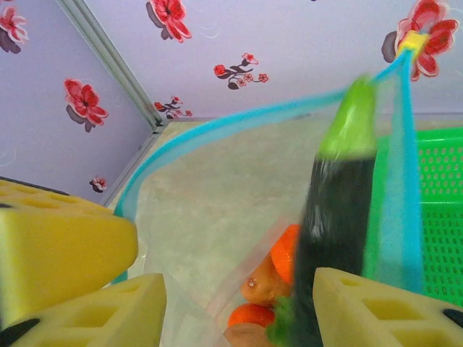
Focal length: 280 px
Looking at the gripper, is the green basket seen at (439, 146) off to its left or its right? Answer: Right
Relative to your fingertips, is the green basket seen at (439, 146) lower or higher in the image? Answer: Higher
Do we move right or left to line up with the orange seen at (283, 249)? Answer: Right
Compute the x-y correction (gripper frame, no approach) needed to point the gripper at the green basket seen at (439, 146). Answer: Right by 0.226 m and down by 0.029 m
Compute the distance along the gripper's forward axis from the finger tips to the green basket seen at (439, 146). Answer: 0.224 m
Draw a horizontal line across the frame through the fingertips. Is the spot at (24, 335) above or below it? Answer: Below
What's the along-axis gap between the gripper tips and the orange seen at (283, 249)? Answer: 0.149 m
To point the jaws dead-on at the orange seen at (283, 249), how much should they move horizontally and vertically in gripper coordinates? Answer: Right by 0.047 m and down by 0.110 m
